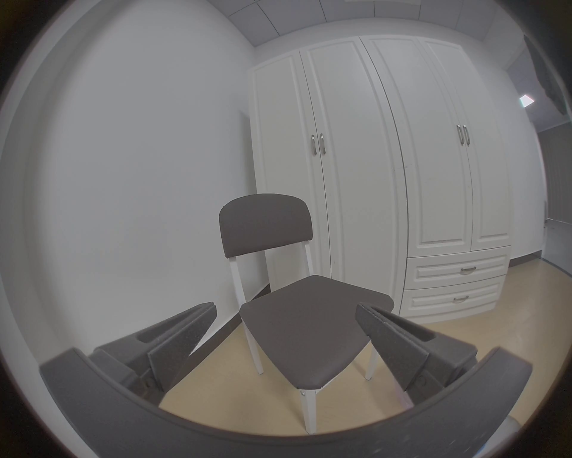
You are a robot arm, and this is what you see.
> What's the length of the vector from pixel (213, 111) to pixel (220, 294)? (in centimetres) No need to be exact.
117 cm
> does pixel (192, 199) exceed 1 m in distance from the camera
no
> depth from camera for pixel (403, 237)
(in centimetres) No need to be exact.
64 cm
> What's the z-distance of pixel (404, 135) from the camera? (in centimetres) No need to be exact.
55 cm
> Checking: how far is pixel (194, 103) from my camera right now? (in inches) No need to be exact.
26 in
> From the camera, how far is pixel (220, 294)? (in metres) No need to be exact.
0.83 m
